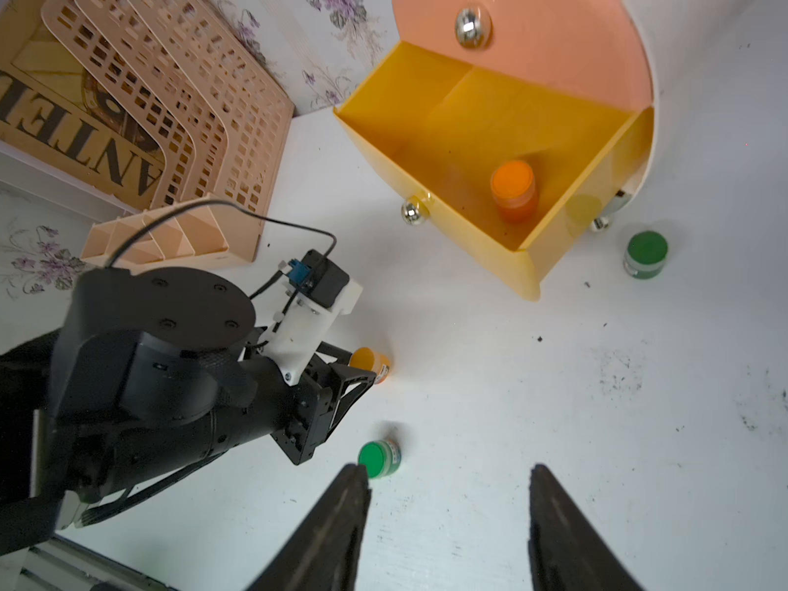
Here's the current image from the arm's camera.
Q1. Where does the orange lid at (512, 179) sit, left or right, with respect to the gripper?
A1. right

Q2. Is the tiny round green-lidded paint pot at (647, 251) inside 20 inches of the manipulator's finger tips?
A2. yep

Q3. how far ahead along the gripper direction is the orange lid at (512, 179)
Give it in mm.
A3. 198 millimetres

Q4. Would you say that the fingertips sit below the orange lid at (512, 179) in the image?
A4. yep

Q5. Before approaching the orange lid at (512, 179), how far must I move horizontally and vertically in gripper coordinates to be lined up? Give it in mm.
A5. right by 53 millimetres, then up by 47 millimetres

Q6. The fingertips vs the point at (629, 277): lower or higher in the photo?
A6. lower

